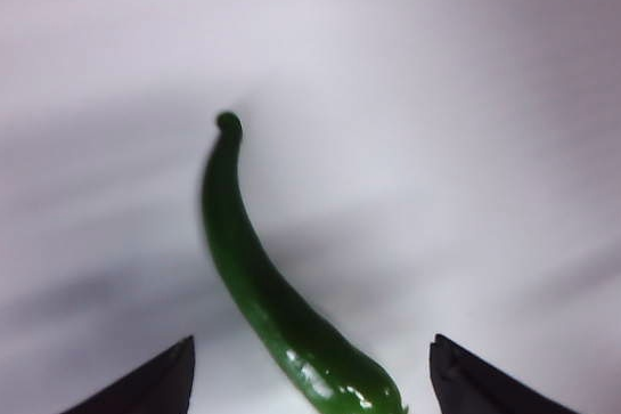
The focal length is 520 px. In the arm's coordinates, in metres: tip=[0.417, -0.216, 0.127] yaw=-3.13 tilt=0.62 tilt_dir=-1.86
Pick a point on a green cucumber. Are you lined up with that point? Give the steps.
Green cucumber: at (284, 300)
Spot straight below the gripper: (271, 362)
Gap right in the image ~ 0.004 m
Gap up in the image ~ 0.025 m
Image right, in the arm's axes = (cos(yaw), sin(yaw)) = (cos(-3.13), sin(-3.13)) = (-1.000, -0.012)
Image up, in the arm's axes = (-sin(yaw), cos(yaw)) = (0.012, -1.000)
Move = gap right * image right + gap up * image up = 0.004 * (-1.000, -0.012) + 0.025 * (0.012, -1.000) = (-0.004, -0.025) m
Goal = tip + move = (0.417, -0.216) + (-0.004, -0.025) = (0.413, -0.241) m
Distance to move = sqrt((-0.004)**2 + (-0.025)**2) = 0.025 m
Lined up (within 0.02 m)? 0.025 >= 0.02, so no
